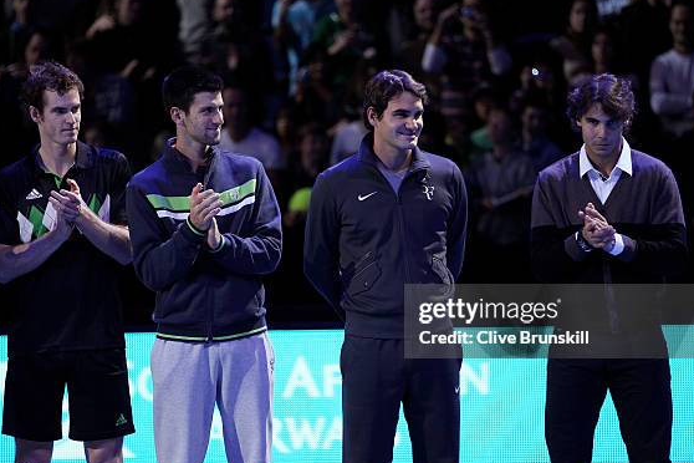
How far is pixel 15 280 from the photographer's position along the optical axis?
9.91 meters

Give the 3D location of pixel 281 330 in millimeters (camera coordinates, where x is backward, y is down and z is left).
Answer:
(-13013, 541, 357)

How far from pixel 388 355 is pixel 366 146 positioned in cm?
96

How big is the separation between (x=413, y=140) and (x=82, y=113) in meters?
7.85

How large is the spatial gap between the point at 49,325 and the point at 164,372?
27.2 inches

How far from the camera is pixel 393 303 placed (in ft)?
30.3

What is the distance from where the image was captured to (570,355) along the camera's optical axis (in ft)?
31.6

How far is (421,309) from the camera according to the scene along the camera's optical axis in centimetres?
926

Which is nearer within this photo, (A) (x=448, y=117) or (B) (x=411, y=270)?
(B) (x=411, y=270)

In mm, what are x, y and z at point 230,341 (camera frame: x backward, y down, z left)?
(-9216, 427, 451)

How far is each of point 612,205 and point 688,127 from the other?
795cm

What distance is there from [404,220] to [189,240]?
964 mm

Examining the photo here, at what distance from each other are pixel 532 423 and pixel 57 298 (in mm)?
4065

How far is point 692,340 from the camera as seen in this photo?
12930 mm

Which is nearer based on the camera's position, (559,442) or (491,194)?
(559,442)

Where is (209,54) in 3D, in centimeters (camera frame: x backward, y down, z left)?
(-1795, -134, 104)

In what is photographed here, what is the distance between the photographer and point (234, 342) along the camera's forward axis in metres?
9.22

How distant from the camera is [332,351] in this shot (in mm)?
13053

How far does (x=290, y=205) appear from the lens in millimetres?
15991

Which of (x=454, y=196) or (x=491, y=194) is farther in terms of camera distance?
(x=491, y=194)

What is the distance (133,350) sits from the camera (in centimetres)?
1292
